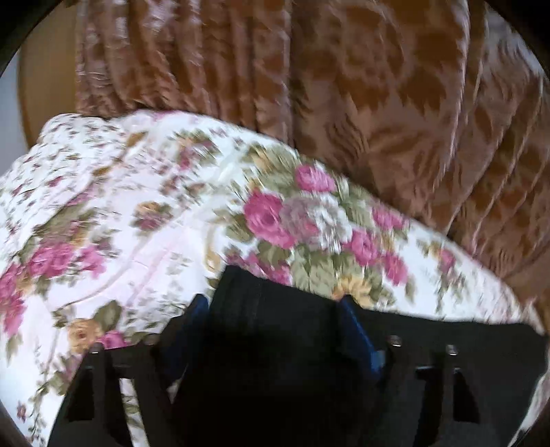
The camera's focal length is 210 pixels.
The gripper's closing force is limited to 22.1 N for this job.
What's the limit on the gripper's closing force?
The closing force is limited to 22.1 N.

Check whether the distance from the camera to the curtain at (378, 103) exceeds 10 cm. Write 1 for yes and 0 for no.
1

Identify whichever of the bedspread at (138, 206) and the point at (275, 344) lies farther from the camera.
Probably the bedspread.

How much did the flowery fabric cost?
I can't tell its price from a photo.

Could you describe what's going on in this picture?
Two dark gripper fingers reach in from the bottom of the view, close to a piece of black cloth. Behind it is a pale fabric covered in flowers, with brown gathered material rising at the back.

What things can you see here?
Black cloth, floral fabric, brown gathered material, gripper fingers

